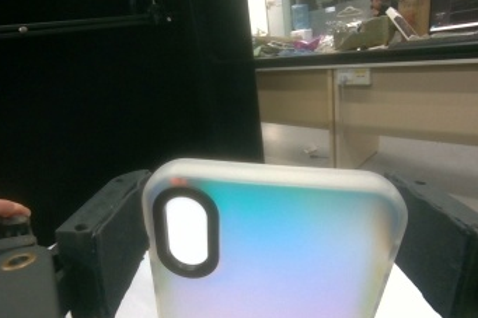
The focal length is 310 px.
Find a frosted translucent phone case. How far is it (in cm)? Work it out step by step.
Pixel: (306, 229)
Edges: (150, 247), (397, 247)
Size in pixels = 397 - 150 = 247 px
Physical size: about 6.8 cm
Distance = focal length * physical size / size in pixels = 310 * 6.8 / 247 = 8.5 cm
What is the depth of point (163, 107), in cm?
141.8
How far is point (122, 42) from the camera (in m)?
1.249
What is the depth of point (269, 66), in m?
1.235
